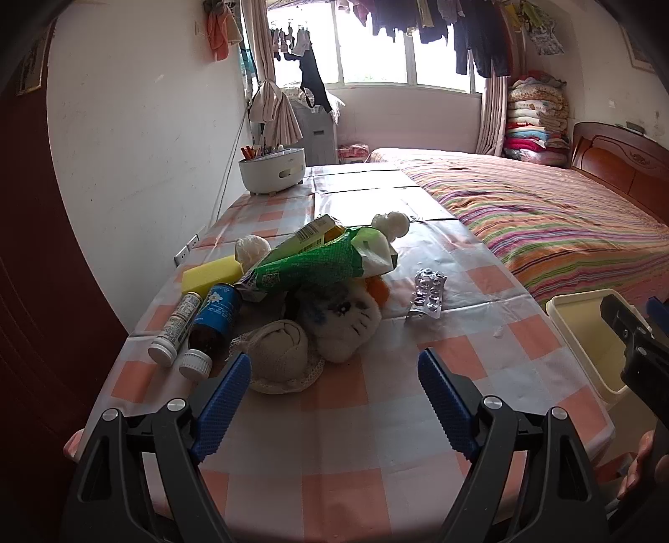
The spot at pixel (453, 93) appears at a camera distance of 204.6 cm.
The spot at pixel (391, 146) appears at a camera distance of 244.7 cm.
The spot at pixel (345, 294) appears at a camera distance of 23.5 cm.
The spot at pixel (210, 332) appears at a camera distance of 22.7 cm.
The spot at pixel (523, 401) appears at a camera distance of 16.3 cm.
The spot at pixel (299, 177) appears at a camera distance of 76.5 cm.
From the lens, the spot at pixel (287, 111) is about 149.1 cm away.
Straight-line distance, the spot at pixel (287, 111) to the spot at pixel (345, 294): 178.8 cm.
